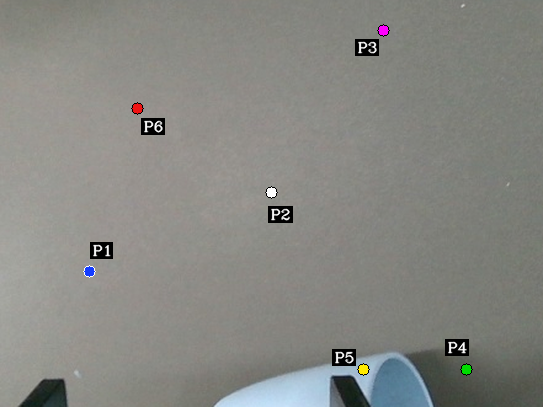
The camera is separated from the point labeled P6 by 34 centimetres.
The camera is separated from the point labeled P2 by 29 centimetres.
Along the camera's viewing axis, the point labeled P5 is 19 centimetres out.
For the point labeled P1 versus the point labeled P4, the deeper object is the point labeled P1.
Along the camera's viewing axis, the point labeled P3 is 25 centimetres out.
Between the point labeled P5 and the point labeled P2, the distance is 13 centimetres.
